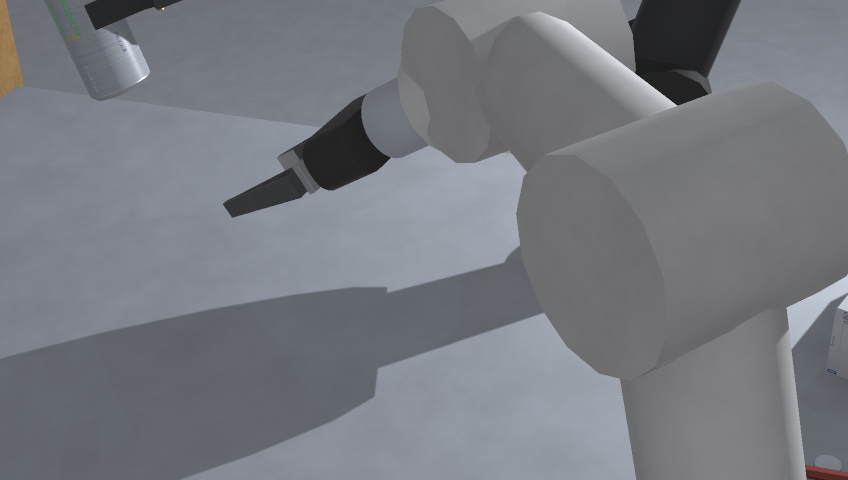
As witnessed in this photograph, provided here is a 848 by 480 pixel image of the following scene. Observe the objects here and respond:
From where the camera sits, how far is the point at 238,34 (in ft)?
11.635

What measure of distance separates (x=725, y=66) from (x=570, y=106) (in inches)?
107.52

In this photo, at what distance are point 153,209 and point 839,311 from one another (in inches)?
24.78

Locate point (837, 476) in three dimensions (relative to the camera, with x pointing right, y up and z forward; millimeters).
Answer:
(289, -165, 958)

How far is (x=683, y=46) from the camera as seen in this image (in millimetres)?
1058

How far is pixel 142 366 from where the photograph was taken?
1.096 meters

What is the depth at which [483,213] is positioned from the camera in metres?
1.269

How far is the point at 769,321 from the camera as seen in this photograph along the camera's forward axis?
1.946 ft

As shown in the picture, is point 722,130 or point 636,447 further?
point 636,447

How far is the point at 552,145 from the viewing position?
2.228ft

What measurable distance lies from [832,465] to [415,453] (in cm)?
29.8

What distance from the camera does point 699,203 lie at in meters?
0.554

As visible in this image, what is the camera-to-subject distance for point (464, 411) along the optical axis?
1039 mm

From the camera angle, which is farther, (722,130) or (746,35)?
(746,35)

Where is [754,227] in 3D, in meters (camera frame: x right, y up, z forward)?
(0.136, 0.005, 0.564)

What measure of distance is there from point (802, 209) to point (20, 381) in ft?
2.329

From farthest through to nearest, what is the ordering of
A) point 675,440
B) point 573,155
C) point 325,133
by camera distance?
point 325,133
point 675,440
point 573,155

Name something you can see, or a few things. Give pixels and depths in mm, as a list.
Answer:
- coin (828, 462): 978 mm
